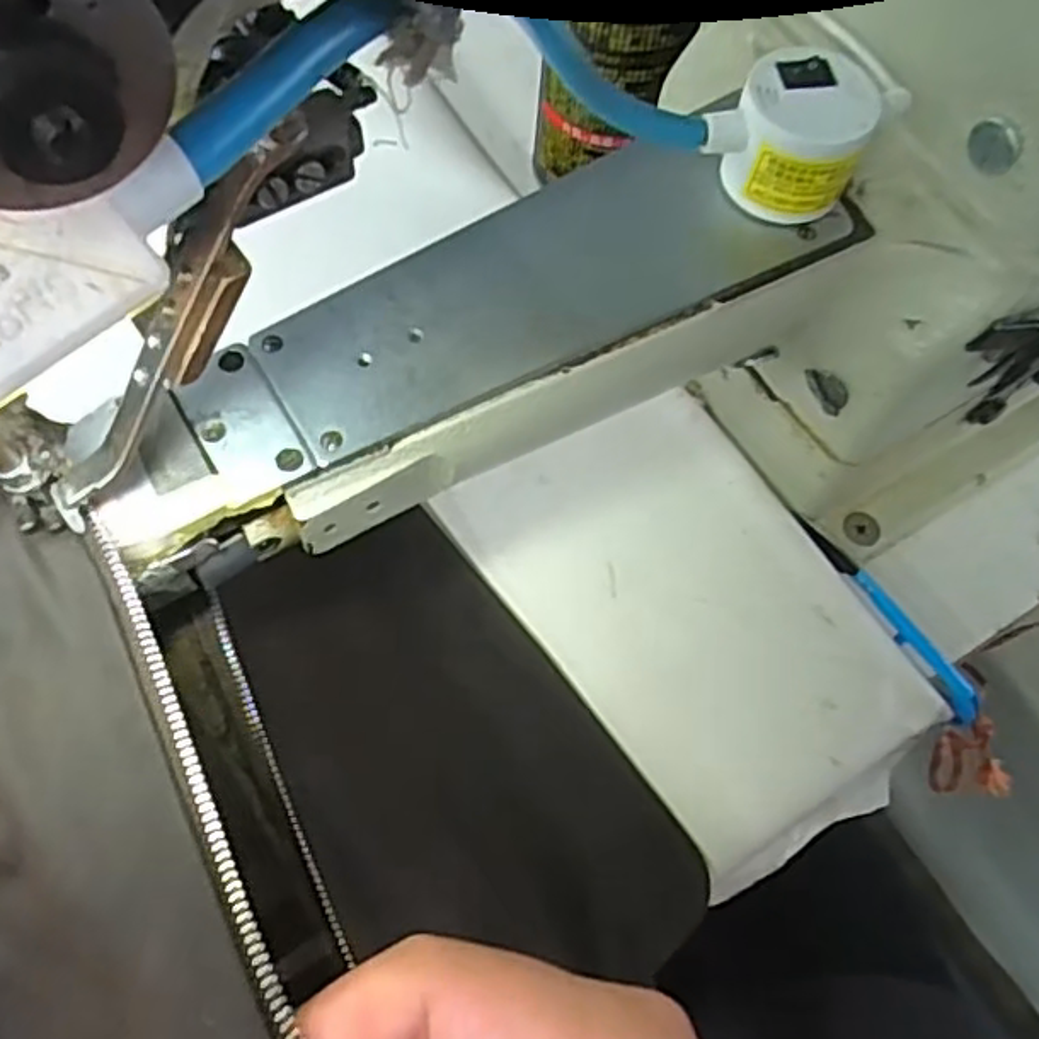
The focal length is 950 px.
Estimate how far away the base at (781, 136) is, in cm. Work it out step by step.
Edges: (729, 198), (861, 66)
Actual span: about 5.2 cm
Span in pixels = sqrt((861 - 729)^2 + (198 - 66)^2) = 187 px
Depth = focal length * actual span / span in pixels = 950 * 5.2 / 187 = 26.4 cm
